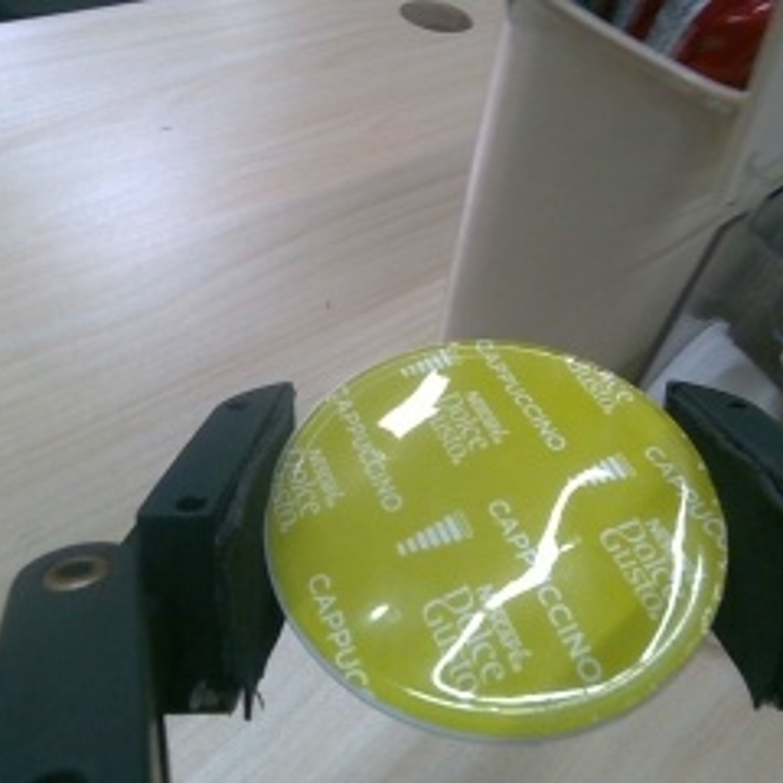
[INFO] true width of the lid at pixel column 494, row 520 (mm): 51
